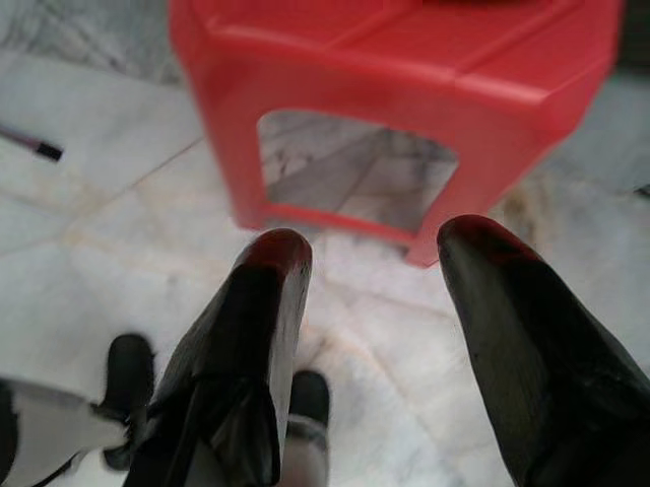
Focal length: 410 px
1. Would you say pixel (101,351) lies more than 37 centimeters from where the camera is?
Yes.
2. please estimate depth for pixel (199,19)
Roughly 23.5 centimeters.
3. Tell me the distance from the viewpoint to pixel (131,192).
Approximately 67.5 centimeters.
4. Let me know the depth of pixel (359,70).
22.5 centimeters from the camera.
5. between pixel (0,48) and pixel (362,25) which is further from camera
That's pixel (0,48).
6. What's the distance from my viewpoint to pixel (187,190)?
It's 67.5 centimeters away.
